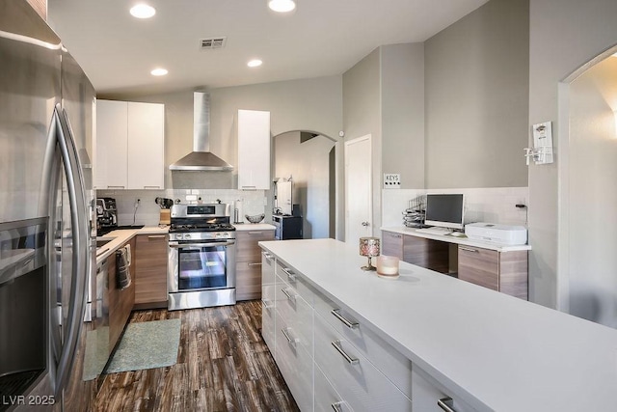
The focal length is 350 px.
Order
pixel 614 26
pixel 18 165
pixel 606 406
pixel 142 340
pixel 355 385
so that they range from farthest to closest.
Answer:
pixel 142 340, pixel 614 26, pixel 355 385, pixel 18 165, pixel 606 406

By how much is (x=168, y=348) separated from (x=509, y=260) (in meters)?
3.00

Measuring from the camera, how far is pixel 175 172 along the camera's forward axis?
15.6ft

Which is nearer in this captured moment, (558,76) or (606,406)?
(606,406)

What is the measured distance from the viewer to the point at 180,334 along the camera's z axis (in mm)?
3348

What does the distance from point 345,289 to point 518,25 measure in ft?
11.0

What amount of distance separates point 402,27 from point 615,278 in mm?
3216

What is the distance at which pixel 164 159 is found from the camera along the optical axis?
4.57 m

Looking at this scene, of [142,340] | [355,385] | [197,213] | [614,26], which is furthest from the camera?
[197,213]

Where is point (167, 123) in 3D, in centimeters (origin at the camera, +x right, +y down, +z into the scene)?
(-192, -113, 476)

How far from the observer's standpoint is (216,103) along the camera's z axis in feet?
16.1

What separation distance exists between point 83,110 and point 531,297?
338 centimetres

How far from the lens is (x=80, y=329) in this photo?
105cm

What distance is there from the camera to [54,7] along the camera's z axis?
231cm

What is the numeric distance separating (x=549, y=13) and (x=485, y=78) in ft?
3.26

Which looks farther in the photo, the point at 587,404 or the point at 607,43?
the point at 607,43

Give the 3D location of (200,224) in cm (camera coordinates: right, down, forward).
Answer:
(-141, 24, 455)

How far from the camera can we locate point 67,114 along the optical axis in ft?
3.58

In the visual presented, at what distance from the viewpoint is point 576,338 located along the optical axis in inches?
39.8

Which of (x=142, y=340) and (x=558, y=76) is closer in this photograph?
(x=558, y=76)

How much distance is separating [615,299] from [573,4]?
2432 millimetres

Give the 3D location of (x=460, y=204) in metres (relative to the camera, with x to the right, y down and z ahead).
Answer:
(1.61, -0.02, 3.70)

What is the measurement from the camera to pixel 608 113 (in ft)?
10.0
